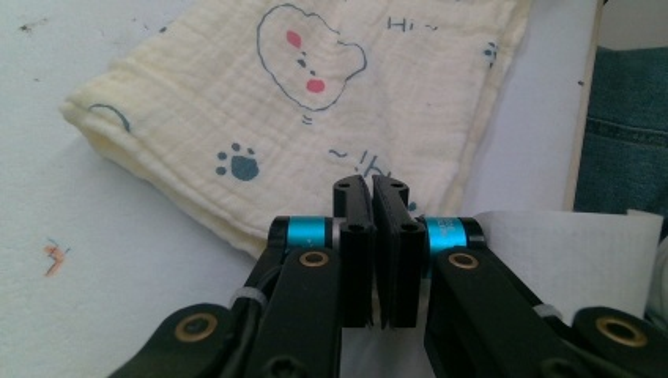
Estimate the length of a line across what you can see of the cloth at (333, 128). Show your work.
True size ~ 15.6 cm
Endpoints: (79, 128), (484, 128)
Size in the image = 484 - 79 = 405 px
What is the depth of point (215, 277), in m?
0.110
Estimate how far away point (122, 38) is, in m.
0.171
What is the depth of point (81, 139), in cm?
13.8
